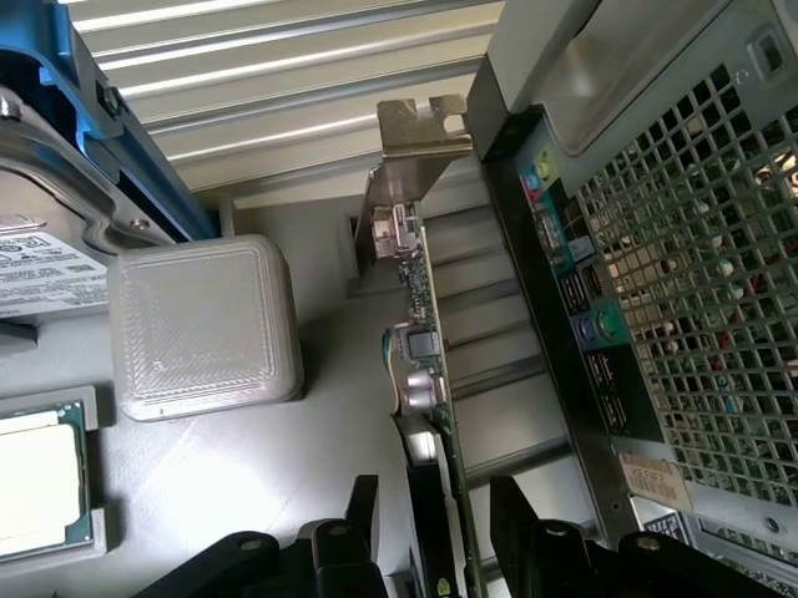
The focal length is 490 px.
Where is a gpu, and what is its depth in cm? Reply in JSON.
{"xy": [427, 363], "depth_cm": 14.3}
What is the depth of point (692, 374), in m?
0.152
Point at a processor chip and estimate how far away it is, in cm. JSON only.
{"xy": [36, 486], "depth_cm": 18.3}
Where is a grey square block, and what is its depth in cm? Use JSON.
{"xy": [206, 324], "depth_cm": 7.8}
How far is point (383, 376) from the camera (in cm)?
22.0
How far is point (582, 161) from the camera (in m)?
0.178
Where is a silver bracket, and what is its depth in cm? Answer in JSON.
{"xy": [419, 137], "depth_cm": 9.9}
